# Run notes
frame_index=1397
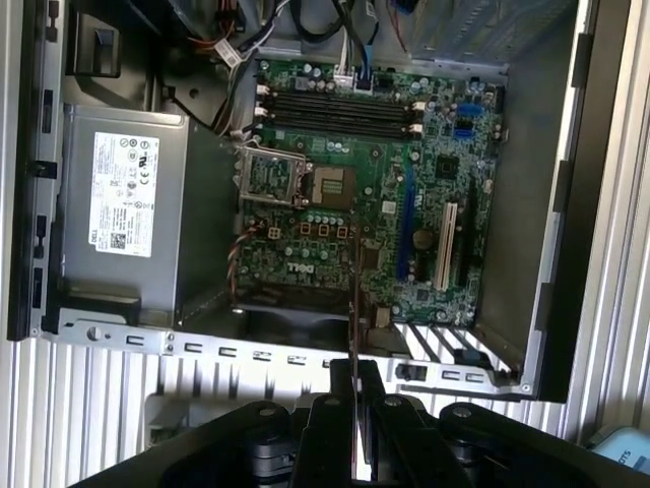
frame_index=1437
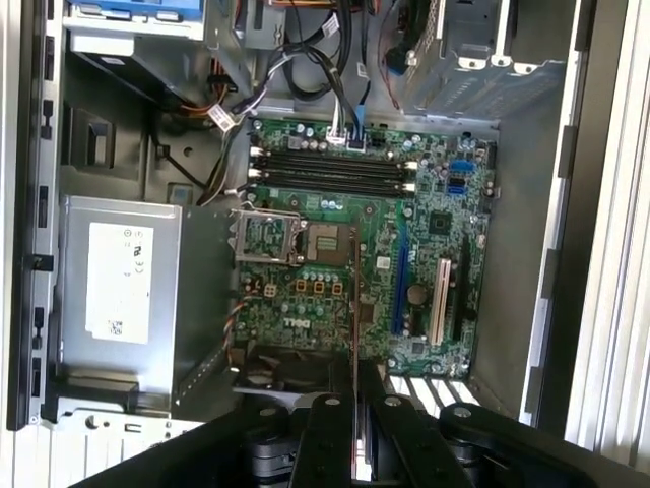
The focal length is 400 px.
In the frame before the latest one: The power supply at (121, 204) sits 263 mm from the camera.
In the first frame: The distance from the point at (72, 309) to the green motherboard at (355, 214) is 253 mm.
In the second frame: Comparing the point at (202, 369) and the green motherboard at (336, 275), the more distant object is the green motherboard at (336, 275).
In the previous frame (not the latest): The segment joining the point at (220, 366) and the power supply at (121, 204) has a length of 228 mm.
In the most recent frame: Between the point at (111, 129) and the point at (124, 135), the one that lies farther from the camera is the point at (124, 135).
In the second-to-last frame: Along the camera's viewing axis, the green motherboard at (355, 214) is 402 mm out.
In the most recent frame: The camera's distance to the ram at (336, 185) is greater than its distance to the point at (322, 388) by 110 mm.
